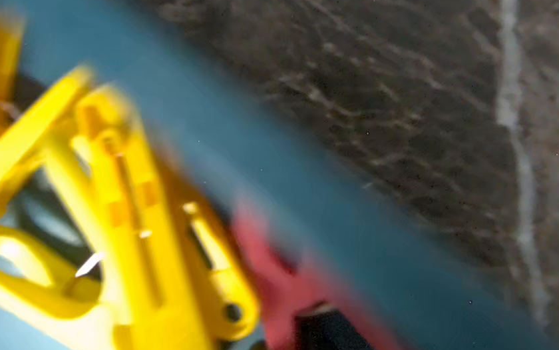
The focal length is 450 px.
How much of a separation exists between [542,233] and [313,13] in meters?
0.064

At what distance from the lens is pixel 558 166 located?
0.304 ft

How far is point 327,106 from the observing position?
0.096m

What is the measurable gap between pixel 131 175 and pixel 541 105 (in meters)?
0.083

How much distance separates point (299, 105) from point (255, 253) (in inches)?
1.21

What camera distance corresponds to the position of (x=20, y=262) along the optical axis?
0.101m

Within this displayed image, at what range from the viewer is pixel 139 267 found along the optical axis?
8.7 centimetres

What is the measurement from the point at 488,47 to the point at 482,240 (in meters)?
0.038

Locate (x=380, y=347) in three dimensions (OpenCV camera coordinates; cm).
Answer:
(1.9, 3.0, 9.1)

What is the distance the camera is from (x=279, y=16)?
0.094 m

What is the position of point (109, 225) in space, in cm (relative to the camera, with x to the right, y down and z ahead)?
(-3.2, 0.8, 8.6)

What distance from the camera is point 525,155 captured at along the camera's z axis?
9.3 centimetres

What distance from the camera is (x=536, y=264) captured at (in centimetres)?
9.7

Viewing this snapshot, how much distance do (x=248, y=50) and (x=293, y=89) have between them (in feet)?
0.042

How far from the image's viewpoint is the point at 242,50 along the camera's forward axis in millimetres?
96

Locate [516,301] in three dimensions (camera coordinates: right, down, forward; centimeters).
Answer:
(5.0, 2.4, 9.9)

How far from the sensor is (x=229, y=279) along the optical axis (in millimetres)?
96
